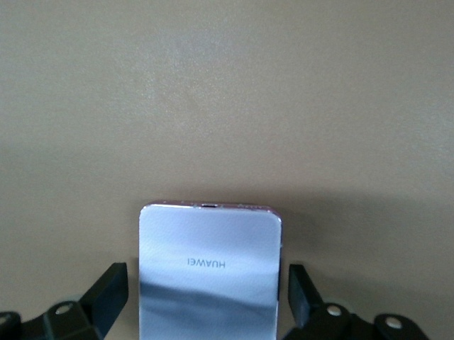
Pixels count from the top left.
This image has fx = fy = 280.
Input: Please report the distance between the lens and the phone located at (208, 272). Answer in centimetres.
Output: 14.1
